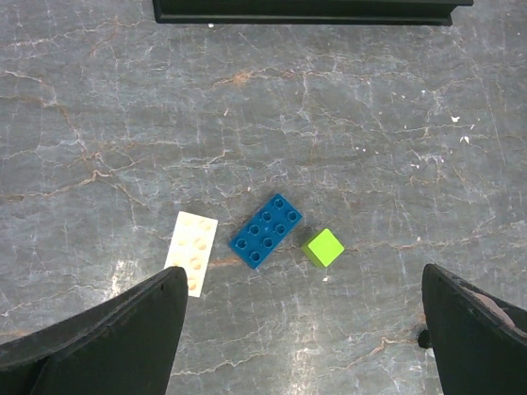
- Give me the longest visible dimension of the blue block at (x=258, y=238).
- The real-world length of the blue block at (x=258, y=238) comes to approximately 0.062 metres.
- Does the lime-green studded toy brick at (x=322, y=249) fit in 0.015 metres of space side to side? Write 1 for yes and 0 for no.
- 0
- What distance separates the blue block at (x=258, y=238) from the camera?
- From where the picture was taken, the blue block at (x=258, y=238) is about 0.351 metres away.
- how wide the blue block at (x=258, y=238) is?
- The blue block at (x=258, y=238) is approximately 0.032 metres in width.
